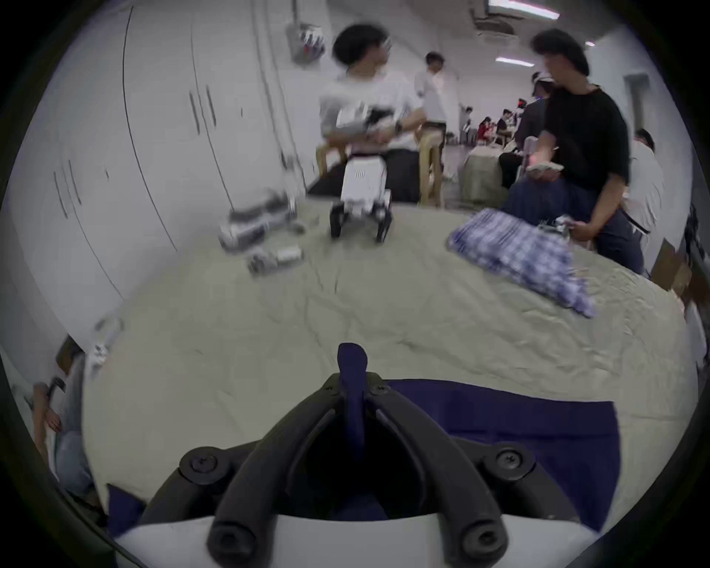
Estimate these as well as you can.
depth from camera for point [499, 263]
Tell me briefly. That's 34.0 centimetres.
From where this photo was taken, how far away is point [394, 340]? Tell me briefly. The camera is 28.7 centimetres from point [394, 340].
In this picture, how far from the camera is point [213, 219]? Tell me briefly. It's roughly 107.0 centimetres from the lens.
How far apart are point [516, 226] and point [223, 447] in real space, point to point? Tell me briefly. My estimate is 71.7 centimetres.
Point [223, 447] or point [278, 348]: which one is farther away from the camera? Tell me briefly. Point [278, 348] is farther.
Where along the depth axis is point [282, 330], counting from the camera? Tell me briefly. Roughly 33.0 centimetres.
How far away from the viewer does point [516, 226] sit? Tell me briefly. About 41.4 centimetres.
